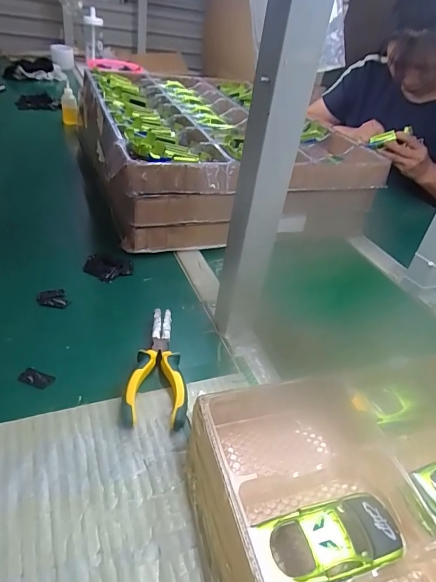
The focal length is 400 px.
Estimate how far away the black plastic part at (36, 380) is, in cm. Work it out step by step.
Opposite edges: (21, 372), (51, 384)
Physical size parallel to the image plane ≈ 3.4 cm
Size in the image = sqrt((51 - 21)^2 + (384 - 372)^2) = 32 px
Distance = focal length * physical size / size in the image = 400 * 3.4 / 32 = 42.5 cm
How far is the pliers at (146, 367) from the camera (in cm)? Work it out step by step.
Opposite edges: (168, 309), (126, 426)
Physical size parallel to the image plane ≈ 13.9 cm
Size in the image = sqrt((168 - 126)^2 + (426 - 309)^2) = 124 px
Distance = focal length * physical size / size in the image = 400 * 13.9 / 124 = 44.8 cm
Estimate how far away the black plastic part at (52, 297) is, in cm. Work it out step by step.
Opposite edges: (36, 302), (67, 299)
Physical size parallel to the image plane ≈ 4.0 cm
Size in the image = sqrt((67 - 36)^2 + (302 - 299)^2) = 31 px
Distance = focal length * physical size / size in the image = 400 * 4.0 / 31 = 51.6 cm
